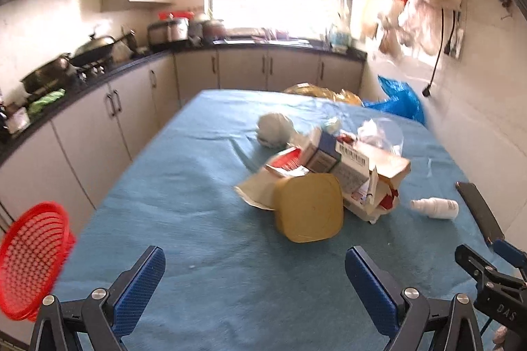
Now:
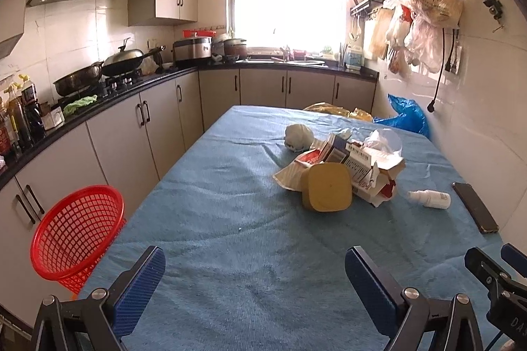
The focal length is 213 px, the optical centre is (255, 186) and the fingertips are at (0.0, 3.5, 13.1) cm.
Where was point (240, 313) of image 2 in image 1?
out of view
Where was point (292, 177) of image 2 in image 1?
[263, 190]
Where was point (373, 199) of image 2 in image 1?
[369, 216]
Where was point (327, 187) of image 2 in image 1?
[308, 209]
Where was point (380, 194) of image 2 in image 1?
[378, 207]
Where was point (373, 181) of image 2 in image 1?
[372, 194]
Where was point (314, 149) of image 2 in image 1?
[293, 147]
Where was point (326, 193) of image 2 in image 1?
[307, 218]
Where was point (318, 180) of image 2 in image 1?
[296, 200]
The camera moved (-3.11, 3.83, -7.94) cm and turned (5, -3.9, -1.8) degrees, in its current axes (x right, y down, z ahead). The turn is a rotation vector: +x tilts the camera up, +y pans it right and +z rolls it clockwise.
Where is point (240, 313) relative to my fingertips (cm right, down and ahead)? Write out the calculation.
In image 1: out of view, so can't triangulate
Depth: about 17.6 cm
Right of the camera: about -1.4 cm
Down from the camera: about 12.1 cm
From the fingertips = (right, down, depth) - fingertips = (-1.4, 12.1, 17.6) - (0.0, 3.5, 13.1) = (-1.4, 8.6, 4.5) cm
Would the fingertips close on that exact spot? no
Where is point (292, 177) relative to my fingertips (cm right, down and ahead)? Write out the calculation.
In image 1: (263, 190)
Lens distortion: small
Without the rotation = (263, 190) rotated by (-5, 3.9, 1.8) degrees = (277, 209)
Disparity in y = 209 - 177 = 32 px
Pixels from centre = 209 - 186 = 23 px
Depth = (focal length * move down - pixels from centre * move ahead) / disparity = (213 * 3.83 - 23 * (-7.94)) / 32 = (815.79 - (-182.62)) / 32 = 998.41 / 32 = 31.2 cm
Right of the camera = (x - centre x) * depth / focal length = (292 - 255) * 31.2 / 213 = 5.4 cm
Down from the camera = (y - centre y) * depth / focal length = (177 - 186) * 31.2 / 213 = -1.3 cm
From the fingertips = (right, down, depth) - fingertips = (5.4, -1.3, 31.2) - (0.0, 3.5, 13.1) = (5.4, -4.8, 18.1) cm
Would the fingertips close on that exact spot? no
